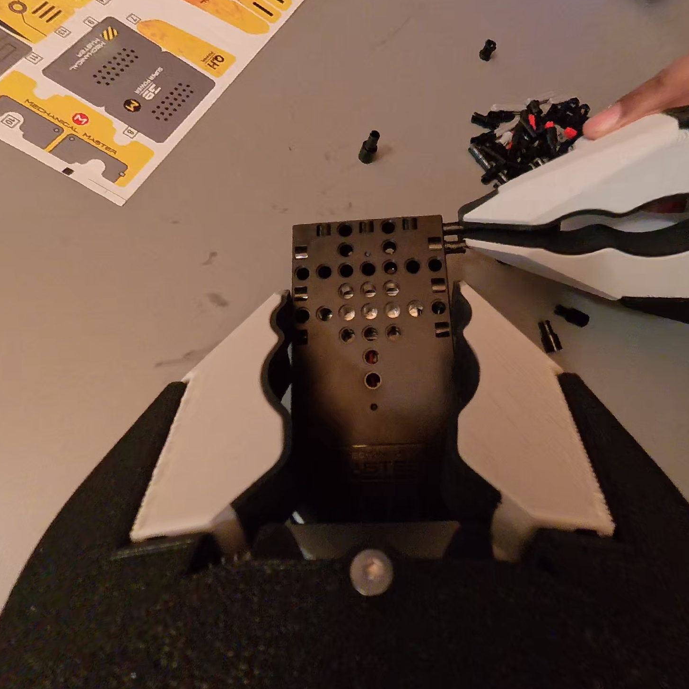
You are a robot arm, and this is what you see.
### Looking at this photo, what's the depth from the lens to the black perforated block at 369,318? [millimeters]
133

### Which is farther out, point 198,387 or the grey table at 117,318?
grey table at 117,318

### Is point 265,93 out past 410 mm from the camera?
no

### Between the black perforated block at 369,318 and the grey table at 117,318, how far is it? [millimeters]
92

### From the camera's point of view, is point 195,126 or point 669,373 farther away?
point 669,373

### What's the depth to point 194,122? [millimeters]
168

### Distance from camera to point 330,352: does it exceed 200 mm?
no

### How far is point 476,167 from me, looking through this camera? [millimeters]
199

